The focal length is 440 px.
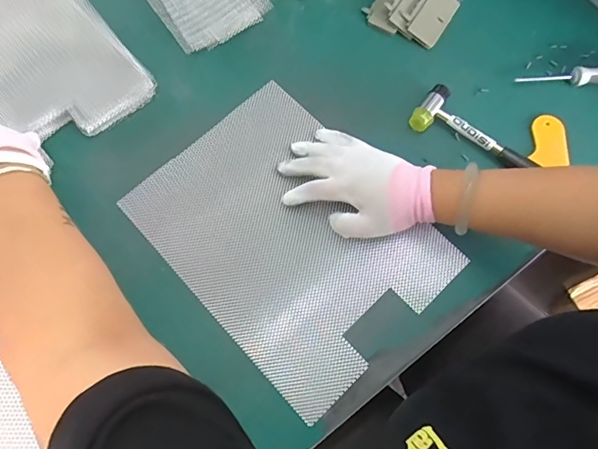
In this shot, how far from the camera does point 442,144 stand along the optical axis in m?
0.543

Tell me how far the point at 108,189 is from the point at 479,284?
0.451m

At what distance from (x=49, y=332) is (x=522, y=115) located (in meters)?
0.563

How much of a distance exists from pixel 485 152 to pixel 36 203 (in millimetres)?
479

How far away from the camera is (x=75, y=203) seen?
1.694ft

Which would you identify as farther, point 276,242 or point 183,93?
point 183,93

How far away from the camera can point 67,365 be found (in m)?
0.268

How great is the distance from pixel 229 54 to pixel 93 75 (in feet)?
0.572

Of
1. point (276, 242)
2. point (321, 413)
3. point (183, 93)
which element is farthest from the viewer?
point (183, 93)

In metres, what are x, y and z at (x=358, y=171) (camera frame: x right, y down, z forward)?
(0.065, -0.058, 0.478)

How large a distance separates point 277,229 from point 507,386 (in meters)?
0.291

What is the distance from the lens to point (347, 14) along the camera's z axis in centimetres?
59.4

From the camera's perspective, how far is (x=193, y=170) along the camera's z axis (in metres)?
0.534

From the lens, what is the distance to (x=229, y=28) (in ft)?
1.889

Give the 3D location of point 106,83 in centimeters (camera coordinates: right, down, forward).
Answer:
(-23.7, -17.3, 53.7)

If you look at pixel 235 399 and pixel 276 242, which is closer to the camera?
pixel 235 399

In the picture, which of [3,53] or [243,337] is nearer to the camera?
[243,337]

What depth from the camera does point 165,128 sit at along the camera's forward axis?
0.557 metres

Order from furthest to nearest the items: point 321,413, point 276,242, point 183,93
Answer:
point 183,93 > point 276,242 > point 321,413

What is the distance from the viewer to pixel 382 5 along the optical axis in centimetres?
58.5

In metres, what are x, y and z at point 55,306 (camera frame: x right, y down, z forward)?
(-0.161, 0.055, 0.290)

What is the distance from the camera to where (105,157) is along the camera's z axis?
53.7cm

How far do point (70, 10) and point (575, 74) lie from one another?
651 millimetres
